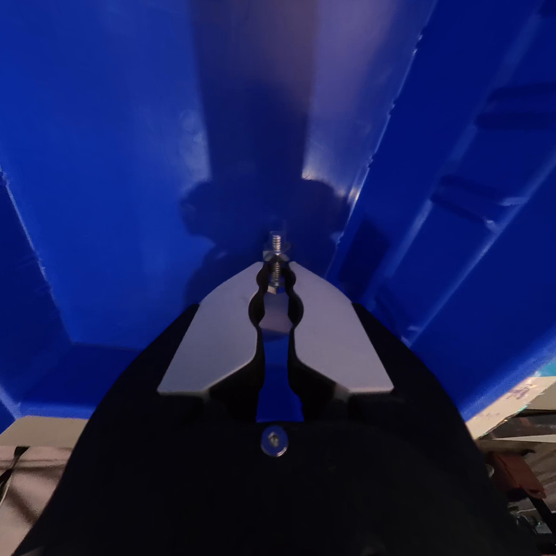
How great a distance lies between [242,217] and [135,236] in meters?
0.07

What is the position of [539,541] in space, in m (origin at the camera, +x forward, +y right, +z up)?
(1.606, 1.797, -1.817)

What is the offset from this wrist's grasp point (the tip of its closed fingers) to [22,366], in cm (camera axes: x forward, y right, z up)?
(0.3, -16.1, -6.3)

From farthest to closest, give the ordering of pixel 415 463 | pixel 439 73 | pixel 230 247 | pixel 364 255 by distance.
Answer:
1. pixel 230 247
2. pixel 364 255
3. pixel 439 73
4. pixel 415 463

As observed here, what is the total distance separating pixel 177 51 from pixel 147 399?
0.13 m

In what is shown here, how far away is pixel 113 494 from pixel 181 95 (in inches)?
5.36

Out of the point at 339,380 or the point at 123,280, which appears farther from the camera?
the point at 123,280

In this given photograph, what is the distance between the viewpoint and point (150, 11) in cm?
8.9

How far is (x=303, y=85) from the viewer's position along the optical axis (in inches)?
4.07

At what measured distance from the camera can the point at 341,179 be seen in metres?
0.13

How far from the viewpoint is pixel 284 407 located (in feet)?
0.62

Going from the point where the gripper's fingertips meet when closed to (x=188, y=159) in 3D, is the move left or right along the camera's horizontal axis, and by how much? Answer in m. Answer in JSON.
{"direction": "left", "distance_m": 0.044}

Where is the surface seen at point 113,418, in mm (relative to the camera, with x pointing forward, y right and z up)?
(58, -41, -35)

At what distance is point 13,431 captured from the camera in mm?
281

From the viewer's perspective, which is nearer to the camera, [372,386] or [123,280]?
[372,386]

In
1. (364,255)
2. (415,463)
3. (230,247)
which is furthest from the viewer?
(230,247)

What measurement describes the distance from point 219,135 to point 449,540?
14.6 centimetres

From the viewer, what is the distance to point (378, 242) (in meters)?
0.11

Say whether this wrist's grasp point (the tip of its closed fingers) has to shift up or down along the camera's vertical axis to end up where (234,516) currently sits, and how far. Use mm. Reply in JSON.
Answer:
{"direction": "down", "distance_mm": 47}

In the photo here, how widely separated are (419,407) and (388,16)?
0.462 feet

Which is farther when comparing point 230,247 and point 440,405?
point 230,247

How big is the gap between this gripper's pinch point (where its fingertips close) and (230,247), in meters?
0.03

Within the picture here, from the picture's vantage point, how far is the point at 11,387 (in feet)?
0.47

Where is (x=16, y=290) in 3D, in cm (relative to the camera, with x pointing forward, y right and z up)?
(13.6, -15.3, -0.7)

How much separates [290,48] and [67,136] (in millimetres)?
110

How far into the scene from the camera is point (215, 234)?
0.464 ft

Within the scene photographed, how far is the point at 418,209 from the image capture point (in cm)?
8.9
